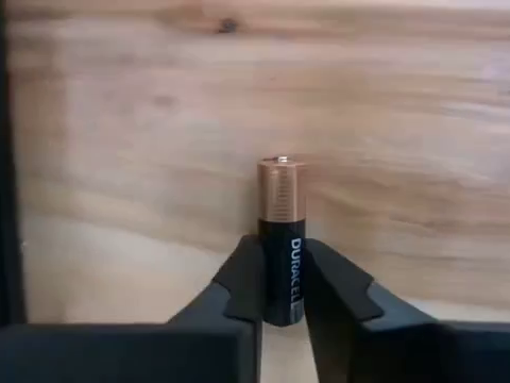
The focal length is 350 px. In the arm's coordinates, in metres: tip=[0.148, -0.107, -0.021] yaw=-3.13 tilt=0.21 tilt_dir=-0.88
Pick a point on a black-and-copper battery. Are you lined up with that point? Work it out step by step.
Black-and-copper battery: pixel (281, 239)
Where the gripper would land: (287, 255)
Offset right in the image: about -0.001 m
Offset up in the image: about 0.009 m
Image right, in the arm's axes = (cos(yaw), sin(yaw)) = (cos(-3.13), sin(-3.13)) = (-1.000, -0.012)
Image up, in the arm's axes = (-sin(yaw), cos(yaw)) = (0.012, -1.000)
Move = offset right * image right + offset up * image up = -0.001 * (-1.000, -0.012) + 0.009 * (0.012, -1.000) = (0.001, -0.009) m
New position = tip + move = (0.148, -0.107) + (0.001, -0.009) = (0.149, -0.116) m
Length of the move = sqrt(0.001^2 + (-0.009)^2) = 0.009 m
Lined up (within 0.02 m)? 0.009 < 0.02, so yes
